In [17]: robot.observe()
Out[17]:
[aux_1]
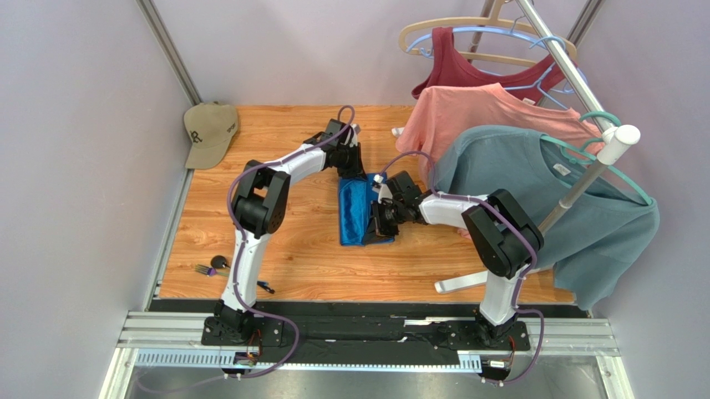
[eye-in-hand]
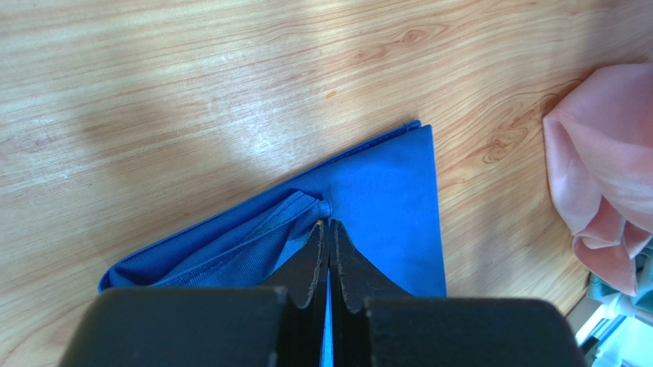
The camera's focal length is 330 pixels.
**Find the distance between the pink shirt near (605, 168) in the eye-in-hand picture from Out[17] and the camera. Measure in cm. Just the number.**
20.8

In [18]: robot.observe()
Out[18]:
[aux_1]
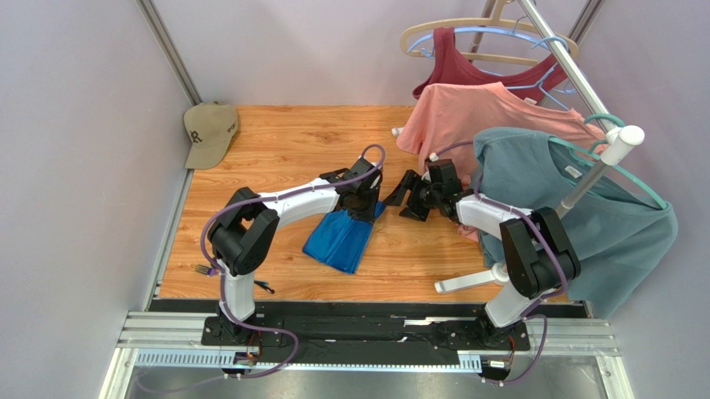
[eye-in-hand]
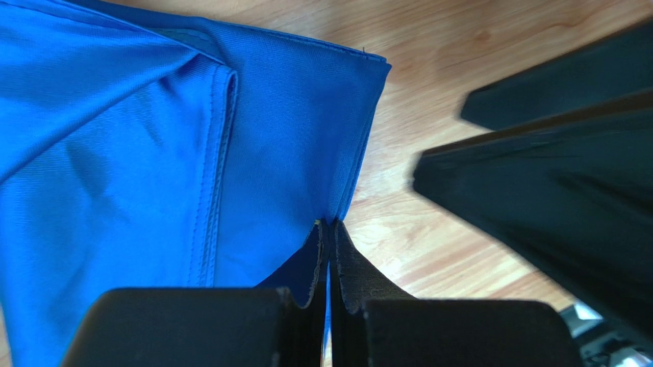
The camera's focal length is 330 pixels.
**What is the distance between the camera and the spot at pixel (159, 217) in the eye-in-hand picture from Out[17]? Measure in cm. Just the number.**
12.1

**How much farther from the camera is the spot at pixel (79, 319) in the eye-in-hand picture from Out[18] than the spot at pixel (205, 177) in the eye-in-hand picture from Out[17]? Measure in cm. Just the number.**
4.3

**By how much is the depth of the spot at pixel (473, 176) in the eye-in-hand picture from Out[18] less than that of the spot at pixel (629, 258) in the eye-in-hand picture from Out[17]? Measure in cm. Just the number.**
22.7

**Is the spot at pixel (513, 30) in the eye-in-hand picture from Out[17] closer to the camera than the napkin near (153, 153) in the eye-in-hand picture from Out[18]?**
No.

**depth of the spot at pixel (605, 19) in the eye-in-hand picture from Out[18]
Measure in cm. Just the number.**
18.8

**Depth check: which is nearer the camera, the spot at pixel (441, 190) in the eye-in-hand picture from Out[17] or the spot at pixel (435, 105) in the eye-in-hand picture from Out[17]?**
spot at pixel (435, 105) in the eye-in-hand picture from Out[17]

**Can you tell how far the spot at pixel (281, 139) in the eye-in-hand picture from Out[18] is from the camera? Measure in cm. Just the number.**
15.9

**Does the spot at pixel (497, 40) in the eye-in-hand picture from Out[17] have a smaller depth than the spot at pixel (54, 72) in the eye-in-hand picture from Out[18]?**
No.

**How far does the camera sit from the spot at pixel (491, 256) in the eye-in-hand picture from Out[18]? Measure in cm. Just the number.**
24.2

